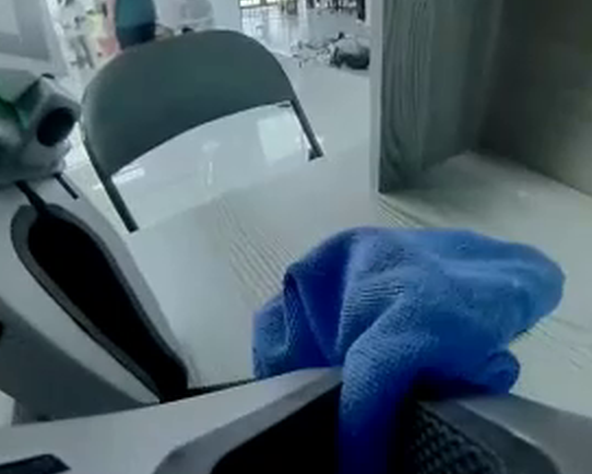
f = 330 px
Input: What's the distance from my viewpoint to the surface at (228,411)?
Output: 8.3 cm
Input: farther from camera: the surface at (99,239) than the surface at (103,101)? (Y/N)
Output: N
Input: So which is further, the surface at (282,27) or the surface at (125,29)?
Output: the surface at (282,27)
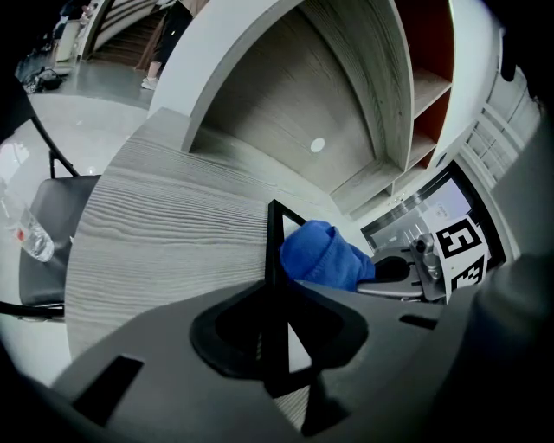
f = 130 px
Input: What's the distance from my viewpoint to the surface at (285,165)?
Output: 39.5 cm
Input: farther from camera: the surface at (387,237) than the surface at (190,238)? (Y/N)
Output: Y
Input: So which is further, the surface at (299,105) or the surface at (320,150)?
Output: the surface at (320,150)
